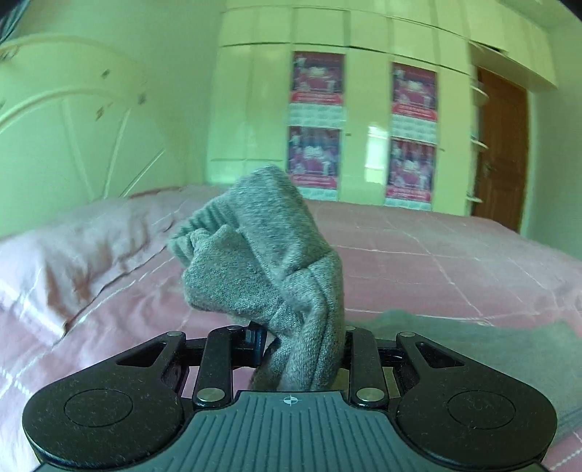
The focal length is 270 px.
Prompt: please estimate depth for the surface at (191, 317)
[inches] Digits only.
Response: 13.1

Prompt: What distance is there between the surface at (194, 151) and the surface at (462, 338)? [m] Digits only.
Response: 1.752

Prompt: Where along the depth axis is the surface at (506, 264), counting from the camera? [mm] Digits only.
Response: 594

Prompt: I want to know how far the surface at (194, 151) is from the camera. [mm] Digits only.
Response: 1619

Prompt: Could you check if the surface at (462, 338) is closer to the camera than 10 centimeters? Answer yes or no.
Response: No

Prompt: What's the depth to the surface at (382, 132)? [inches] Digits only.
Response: 71.0

